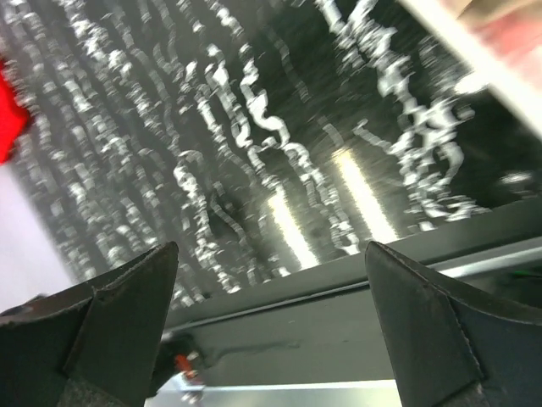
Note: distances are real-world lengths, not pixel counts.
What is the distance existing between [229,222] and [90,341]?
1.246 feet

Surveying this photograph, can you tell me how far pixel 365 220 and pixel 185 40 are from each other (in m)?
0.300

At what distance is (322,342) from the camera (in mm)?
438

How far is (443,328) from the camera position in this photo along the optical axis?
3.24 inches

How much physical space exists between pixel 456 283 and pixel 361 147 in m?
0.250

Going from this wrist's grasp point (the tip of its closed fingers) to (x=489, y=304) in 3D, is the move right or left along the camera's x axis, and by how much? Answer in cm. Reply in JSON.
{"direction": "right", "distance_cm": 5.3}

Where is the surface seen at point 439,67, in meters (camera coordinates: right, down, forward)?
(0.137, -0.116, 0.273)

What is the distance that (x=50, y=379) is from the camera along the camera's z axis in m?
0.066

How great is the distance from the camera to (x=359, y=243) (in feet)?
1.200

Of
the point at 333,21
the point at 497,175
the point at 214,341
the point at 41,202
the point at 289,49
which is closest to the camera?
the point at 497,175

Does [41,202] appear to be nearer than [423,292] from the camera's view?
No

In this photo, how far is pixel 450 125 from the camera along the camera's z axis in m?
0.282

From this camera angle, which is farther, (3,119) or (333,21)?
(3,119)

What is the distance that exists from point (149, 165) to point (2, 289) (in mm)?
542

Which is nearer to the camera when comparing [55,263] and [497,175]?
[497,175]

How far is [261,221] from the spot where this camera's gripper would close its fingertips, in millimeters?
280

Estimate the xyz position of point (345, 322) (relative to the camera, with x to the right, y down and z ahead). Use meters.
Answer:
(0.088, 0.142, 0.408)

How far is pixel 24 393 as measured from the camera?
0.205 ft

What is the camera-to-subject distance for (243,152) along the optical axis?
407 millimetres

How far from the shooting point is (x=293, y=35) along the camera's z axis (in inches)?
12.89

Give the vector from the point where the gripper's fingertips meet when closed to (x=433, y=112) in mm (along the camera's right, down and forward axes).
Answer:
(140, -102, 137)

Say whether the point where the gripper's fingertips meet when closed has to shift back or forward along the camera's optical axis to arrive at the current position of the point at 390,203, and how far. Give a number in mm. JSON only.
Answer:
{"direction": "forward", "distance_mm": 183}

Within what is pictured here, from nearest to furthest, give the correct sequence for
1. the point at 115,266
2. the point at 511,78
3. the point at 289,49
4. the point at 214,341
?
the point at 511,78 → the point at 289,49 → the point at 214,341 → the point at 115,266

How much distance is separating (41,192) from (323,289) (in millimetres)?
683

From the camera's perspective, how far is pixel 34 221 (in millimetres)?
822

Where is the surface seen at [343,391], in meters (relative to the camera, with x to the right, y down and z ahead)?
(0.094, 0.250, 0.448)

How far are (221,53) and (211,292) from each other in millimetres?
350
